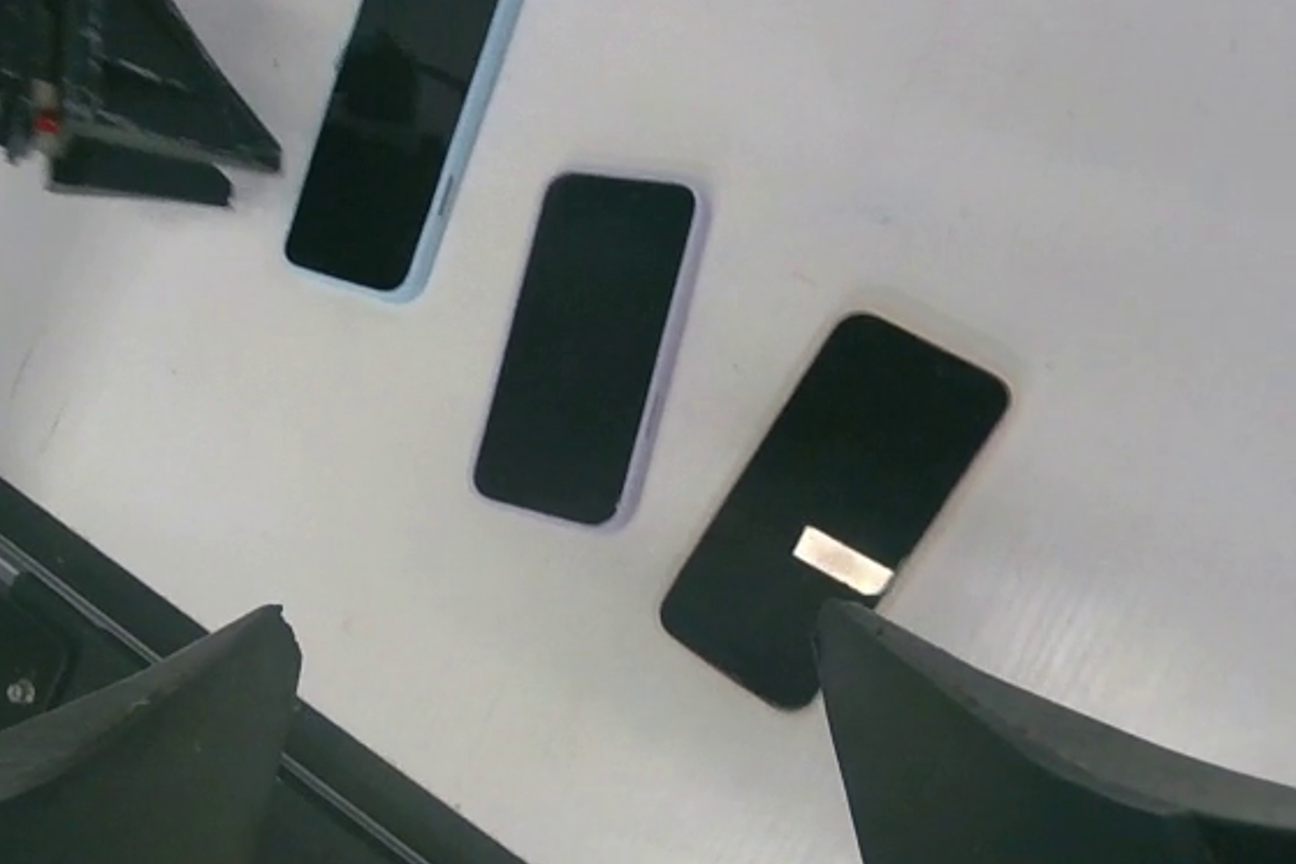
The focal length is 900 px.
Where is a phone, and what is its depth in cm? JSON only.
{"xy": [889, 420], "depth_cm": 33.9}
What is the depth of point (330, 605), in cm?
42.9
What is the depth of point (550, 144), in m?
0.410
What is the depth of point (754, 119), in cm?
38.0
